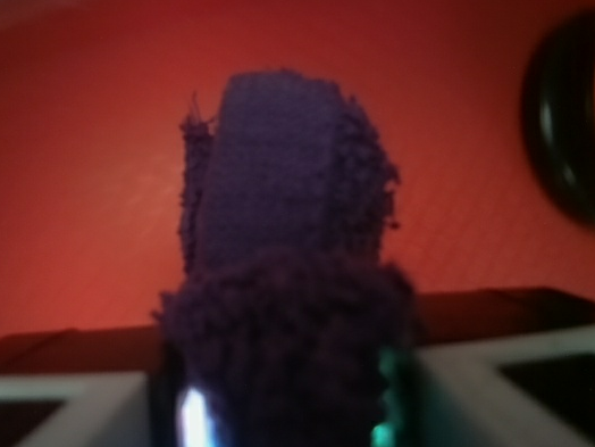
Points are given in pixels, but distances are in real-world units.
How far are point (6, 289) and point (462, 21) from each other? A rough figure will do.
18 centimetres
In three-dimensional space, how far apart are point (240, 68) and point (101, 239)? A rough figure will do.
7 centimetres
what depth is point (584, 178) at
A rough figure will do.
12 centimetres
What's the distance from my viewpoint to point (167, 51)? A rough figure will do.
11 centimetres
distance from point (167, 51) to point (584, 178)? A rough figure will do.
14 centimetres
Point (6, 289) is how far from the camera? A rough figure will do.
11 centimetres
